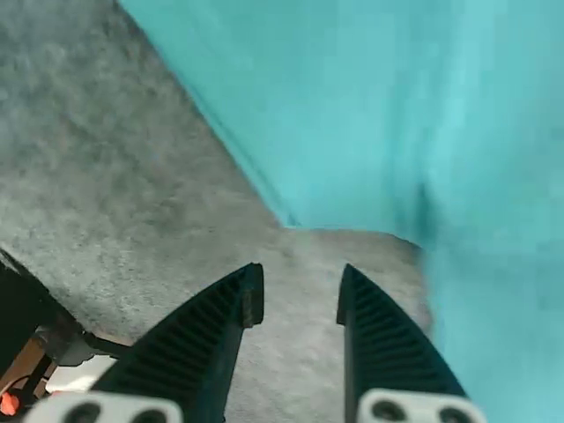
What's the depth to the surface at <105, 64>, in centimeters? Roughly 12.5 cm.
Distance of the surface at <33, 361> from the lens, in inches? It's about 9.2 in away.
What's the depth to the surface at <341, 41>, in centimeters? 11.4 cm, roughly.
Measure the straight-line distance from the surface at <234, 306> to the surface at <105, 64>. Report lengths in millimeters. Around 85 mm.
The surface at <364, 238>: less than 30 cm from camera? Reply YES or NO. YES
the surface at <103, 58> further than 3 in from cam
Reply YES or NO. YES
